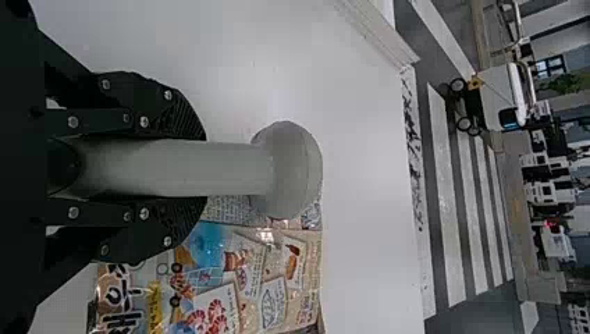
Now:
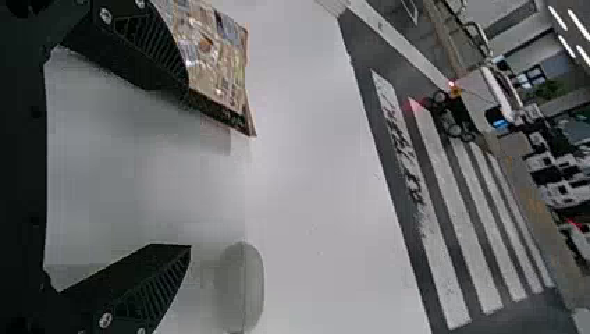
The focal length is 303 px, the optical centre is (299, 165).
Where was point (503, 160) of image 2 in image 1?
[500, 156]
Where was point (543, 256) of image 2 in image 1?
[511, 251]
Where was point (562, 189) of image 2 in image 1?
[547, 190]
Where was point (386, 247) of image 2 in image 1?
out of view
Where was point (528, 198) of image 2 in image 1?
[513, 196]
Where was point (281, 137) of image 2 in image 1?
[338, 286]
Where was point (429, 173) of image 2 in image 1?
[430, 166]
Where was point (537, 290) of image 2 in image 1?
[498, 283]
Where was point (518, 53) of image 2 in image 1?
[545, 38]
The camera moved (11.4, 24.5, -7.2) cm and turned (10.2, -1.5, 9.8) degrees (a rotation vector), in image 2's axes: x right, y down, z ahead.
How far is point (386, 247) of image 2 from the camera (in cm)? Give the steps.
In image 1: out of view, so can't triangulate
Depth ≈ 48.3 cm
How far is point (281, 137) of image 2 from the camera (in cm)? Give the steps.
In image 1: (338, 286)
Lens distortion: small
Without the rotation = (338, 286) rotated by (-10.2, 1.5, -9.8) degrees = (377, 344)
Shift in y = 344 - 137 = 207 px
Pixels from centre = 344 - 165 = 179 px
Depth = (focal length * move down - pixels from centre * move ahead) / shift = (303 * 24.5 - 179 * (-7.2)) / 207 = (7423.5 - (-1288.8)) / 207 = 8712.3 / 207 = 42.1 cm
